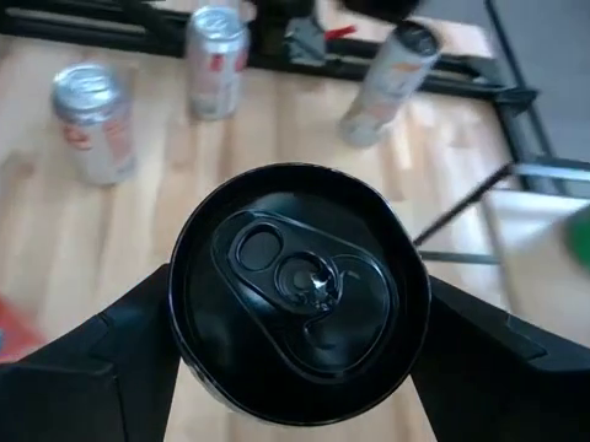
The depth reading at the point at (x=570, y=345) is 7 cm.
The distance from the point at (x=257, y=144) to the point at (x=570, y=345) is 46 cm.
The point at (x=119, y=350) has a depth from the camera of 6 cm.
